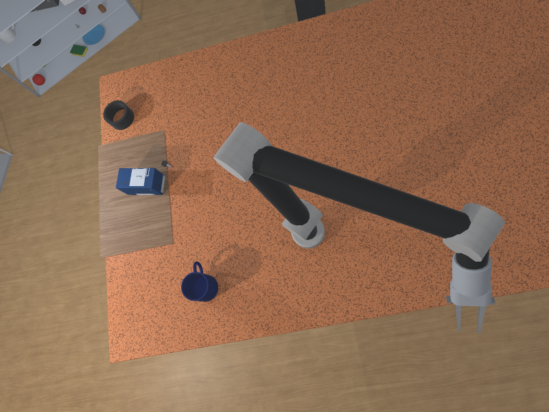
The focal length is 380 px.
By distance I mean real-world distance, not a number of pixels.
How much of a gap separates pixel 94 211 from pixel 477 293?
6.716 feet

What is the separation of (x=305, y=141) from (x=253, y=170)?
58.2 cm

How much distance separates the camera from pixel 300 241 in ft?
3.73

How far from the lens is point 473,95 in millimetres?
1196

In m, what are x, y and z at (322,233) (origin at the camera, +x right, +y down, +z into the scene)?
(0.143, 0.082, 1.132)

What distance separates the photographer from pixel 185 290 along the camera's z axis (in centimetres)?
112.8

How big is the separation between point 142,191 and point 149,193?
26 millimetres

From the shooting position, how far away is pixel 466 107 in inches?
46.82

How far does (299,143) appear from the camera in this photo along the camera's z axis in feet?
4.13

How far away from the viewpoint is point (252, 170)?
0.71 m

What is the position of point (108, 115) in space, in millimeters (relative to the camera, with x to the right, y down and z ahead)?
(-604, -327, 1392)

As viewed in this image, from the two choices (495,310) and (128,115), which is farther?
(495,310)

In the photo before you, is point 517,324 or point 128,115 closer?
point 128,115

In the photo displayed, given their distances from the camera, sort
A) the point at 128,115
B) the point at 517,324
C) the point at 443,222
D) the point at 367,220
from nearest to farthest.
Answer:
the point at 443,222, the point at 367,220, the point at 128,115, the point at 517,324

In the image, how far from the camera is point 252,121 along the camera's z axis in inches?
51.73

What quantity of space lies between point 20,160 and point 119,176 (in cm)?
159.2

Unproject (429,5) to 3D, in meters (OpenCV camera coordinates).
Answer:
(0.527, -0.684, 1.308)

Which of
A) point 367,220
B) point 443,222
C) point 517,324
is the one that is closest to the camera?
point 443,222

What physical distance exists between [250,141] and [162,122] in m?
0.80

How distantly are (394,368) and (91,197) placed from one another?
185.7 cm

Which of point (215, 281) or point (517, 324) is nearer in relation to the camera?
point (215, 281)

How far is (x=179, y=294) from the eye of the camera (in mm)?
1198

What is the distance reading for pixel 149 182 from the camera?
1.24 meters
